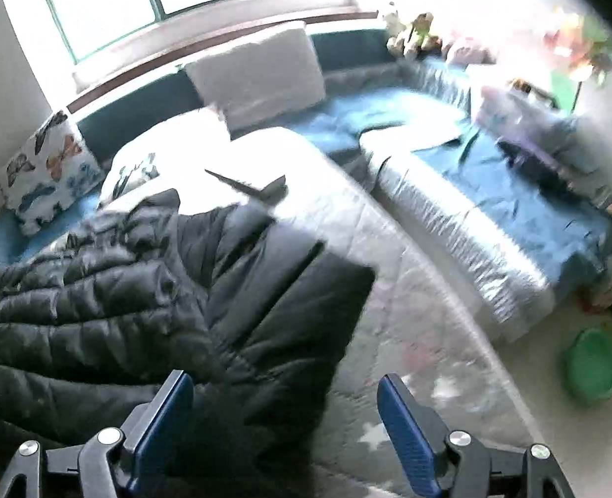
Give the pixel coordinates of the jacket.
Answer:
[110,306]

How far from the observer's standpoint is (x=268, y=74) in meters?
1.264

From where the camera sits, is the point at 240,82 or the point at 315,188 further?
the point at 240,82

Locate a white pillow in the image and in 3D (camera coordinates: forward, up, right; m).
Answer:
(258, 74), at (1.256, 0.830, -0.200)

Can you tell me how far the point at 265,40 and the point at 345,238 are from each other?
4.577ft

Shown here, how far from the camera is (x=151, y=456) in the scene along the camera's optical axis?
62 millimetres

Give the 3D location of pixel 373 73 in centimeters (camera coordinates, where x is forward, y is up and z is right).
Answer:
(143.2, 95.7, 37.5)

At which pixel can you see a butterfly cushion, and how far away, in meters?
[45,168], 1.077 meters

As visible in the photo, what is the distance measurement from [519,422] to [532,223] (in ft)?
2.135

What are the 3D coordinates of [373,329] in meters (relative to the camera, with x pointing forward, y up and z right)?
(0.184, -0.050, 0.043)

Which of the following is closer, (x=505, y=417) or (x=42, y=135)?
(x=505, y=417)

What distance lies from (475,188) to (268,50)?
43.38 inches

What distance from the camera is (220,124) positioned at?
1145mm

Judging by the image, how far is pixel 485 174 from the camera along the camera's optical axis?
29.96 inches

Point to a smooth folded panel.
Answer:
[283, 306]

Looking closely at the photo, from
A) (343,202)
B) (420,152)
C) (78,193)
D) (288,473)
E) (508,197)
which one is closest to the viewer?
(288,473)

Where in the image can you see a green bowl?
[595, 366]

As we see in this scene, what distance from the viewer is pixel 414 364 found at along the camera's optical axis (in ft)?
0.577

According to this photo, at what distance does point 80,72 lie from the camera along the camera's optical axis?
139.4cm

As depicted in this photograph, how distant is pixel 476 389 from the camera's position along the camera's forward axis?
162mm

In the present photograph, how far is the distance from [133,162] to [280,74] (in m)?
0.773

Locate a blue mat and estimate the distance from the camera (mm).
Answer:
(499,163), 798 mm

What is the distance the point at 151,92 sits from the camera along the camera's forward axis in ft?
3.991
